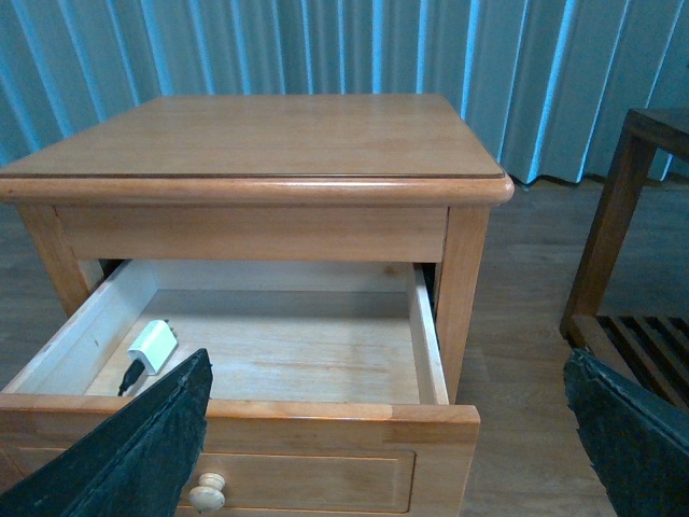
Input: Estimate how far from the lens the open drawer seen at x=430, y=343 is. Report lengths in centimeters.
Output: 38.1 cm.
Input: What's the depth to point x=348, y=68? Report lengths in centimeters.
Output: 152.1 cm.
Input: Is point x=9, y=311 further back in the scene than point x=453, y=235? Reply YES or NO.
Output: YES.
Input: Estimate, in the real 3D scene, the distance from point x=348, y=68 to the open drawer seen at x=430, y=343. Report lengths in centimeters.
Output: 137.6 cm.
